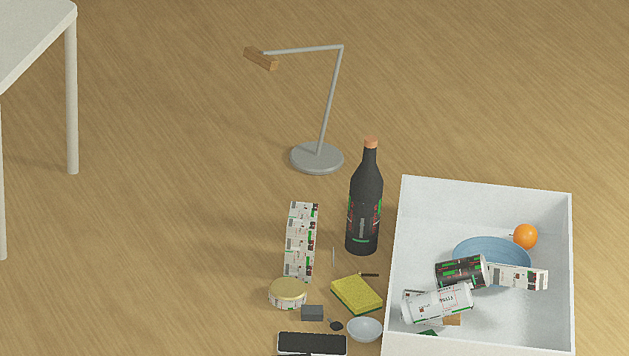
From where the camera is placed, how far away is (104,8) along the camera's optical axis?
16.265 feet

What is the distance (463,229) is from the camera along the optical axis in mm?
4166

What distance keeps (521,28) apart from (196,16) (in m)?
0.933

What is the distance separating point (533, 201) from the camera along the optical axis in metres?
4.127

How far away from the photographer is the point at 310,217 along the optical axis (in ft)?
12.817

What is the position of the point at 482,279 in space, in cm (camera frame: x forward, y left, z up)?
(376.5, -36.2, -22.0)

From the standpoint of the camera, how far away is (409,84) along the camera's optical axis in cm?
471.3

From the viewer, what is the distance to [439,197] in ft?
13.617

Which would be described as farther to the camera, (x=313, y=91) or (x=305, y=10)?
(x=305, y=10)

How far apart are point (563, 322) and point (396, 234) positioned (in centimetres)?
41.9

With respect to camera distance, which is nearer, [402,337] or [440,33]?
[402,337]

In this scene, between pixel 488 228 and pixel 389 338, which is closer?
pixel 389 338

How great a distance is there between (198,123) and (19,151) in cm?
46.7

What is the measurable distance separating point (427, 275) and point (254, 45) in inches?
43.46

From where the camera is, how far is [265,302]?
389.0 centimetres

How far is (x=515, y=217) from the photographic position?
4159 mm

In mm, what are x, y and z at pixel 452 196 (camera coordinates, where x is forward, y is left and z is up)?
(4145, -326, -45)
